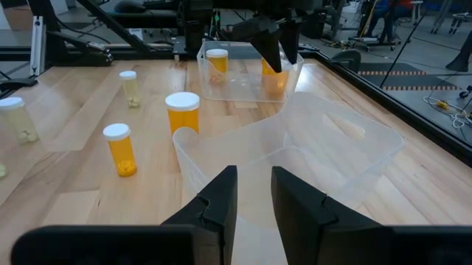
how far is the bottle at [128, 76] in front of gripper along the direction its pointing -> 32.3 cm
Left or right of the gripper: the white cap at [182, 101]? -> left
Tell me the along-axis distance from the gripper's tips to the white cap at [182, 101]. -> 21.4 cm
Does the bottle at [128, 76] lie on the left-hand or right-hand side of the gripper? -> left
